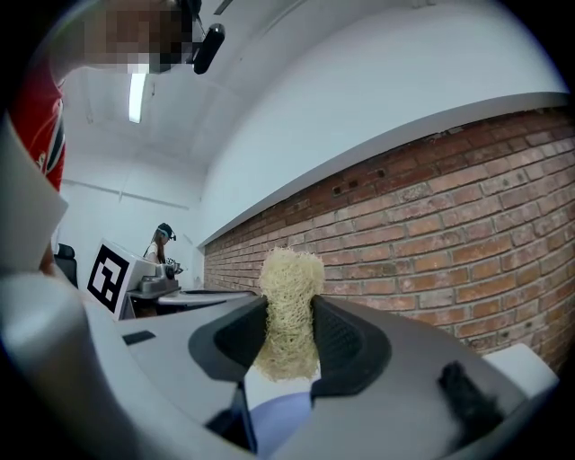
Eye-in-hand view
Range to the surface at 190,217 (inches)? 84.6 in
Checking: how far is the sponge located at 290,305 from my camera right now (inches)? 3.8 in
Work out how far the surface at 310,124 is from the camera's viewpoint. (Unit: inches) 22.7 in
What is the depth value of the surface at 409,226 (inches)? 14.4 in
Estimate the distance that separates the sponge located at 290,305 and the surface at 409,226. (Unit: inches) 19.2 in
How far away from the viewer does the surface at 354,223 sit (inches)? 20.1 in
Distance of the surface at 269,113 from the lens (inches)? 37.1 in
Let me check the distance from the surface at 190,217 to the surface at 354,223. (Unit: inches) 103.4 in
